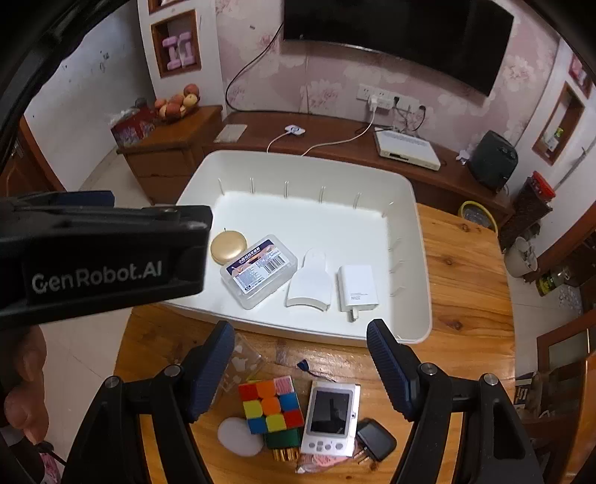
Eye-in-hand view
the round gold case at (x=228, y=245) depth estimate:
12 inches.
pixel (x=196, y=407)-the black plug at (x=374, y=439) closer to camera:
Pixel (x=196, y=407).
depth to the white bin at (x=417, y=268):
10 inches.
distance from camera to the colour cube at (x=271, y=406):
7 inches.
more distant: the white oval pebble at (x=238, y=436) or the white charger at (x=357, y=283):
The white charger.
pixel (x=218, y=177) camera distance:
13 inches.
